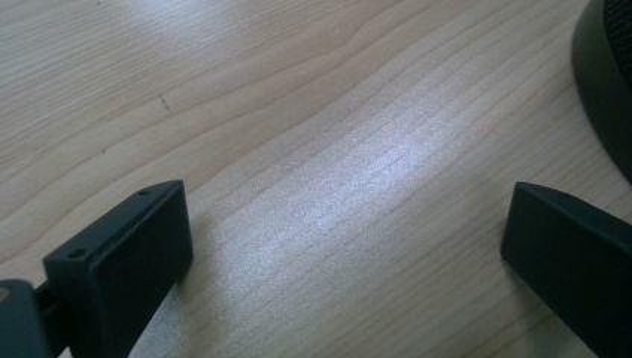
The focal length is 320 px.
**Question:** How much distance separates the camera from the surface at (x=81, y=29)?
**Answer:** 15.4 cm

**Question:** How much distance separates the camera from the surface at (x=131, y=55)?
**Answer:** 14.8 cm

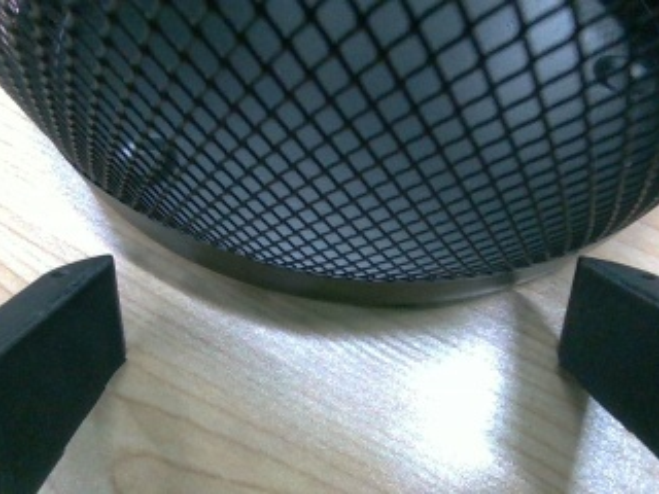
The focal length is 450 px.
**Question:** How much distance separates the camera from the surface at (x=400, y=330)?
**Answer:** 10.7 cm

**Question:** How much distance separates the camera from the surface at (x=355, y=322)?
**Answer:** 10.9 cm

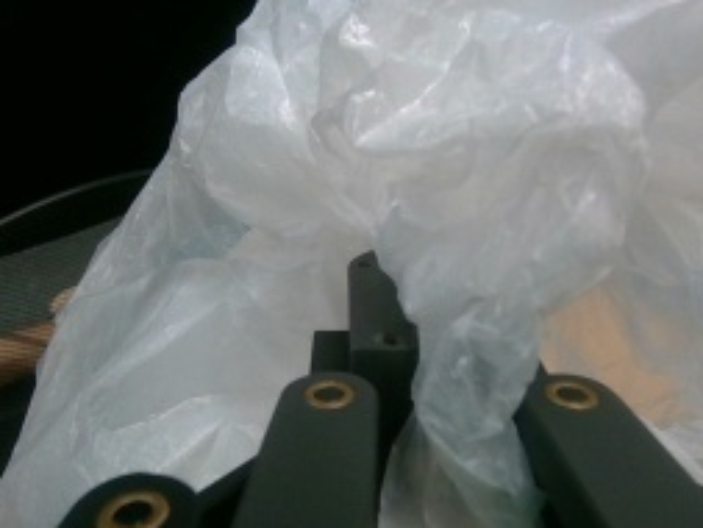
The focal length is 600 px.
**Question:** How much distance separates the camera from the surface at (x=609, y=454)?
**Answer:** 6.6 cm

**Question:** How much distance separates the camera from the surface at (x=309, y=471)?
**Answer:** 6.3 cm

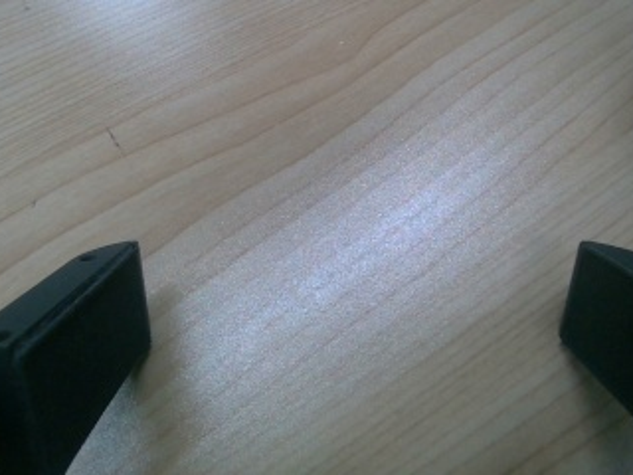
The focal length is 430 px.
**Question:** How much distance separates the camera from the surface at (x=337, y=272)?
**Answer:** 12.1 cm

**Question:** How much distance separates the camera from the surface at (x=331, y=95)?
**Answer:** 14.4 cm

